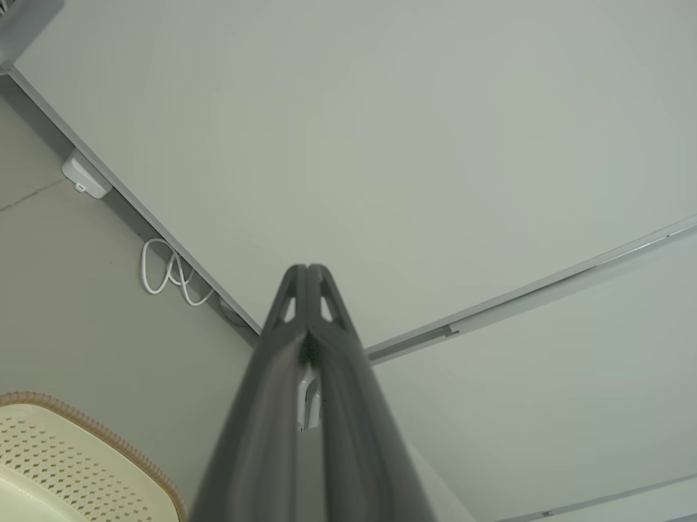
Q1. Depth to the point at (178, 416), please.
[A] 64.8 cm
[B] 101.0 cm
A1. A

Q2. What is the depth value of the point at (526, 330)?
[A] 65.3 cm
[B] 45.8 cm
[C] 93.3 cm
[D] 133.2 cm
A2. C

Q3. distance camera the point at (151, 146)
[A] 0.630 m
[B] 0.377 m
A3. A

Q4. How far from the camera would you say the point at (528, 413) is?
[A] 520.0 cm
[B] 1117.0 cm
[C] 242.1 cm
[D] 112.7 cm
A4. D

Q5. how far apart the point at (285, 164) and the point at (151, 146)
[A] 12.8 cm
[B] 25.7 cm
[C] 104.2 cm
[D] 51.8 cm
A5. B

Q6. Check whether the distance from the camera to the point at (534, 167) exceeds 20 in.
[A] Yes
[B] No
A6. A

